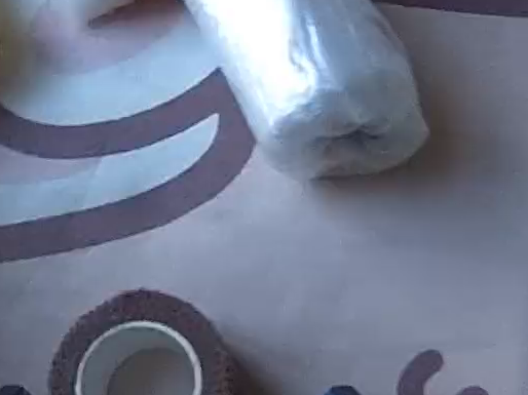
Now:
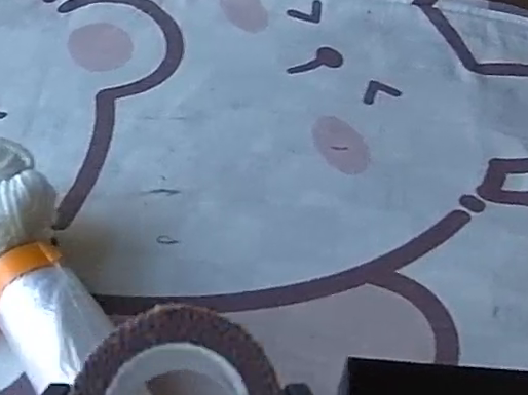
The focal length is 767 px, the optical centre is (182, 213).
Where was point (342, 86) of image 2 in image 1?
out of view
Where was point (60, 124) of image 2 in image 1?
out of view
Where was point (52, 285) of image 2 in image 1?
out of view
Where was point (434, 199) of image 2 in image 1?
out of view
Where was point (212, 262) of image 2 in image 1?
out of view
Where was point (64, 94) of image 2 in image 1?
out of view
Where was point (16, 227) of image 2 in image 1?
out of view
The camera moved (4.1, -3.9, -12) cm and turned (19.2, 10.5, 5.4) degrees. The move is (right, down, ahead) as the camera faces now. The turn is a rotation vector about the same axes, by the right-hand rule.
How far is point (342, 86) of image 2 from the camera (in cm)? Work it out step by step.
Match in image 1: out of view, so can't triangulate
Depth ≈ 46.7 cm
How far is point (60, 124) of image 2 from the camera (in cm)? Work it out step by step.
Match in image 1: out of view, so can't triangulate
Depth ≈ 45.7 cm
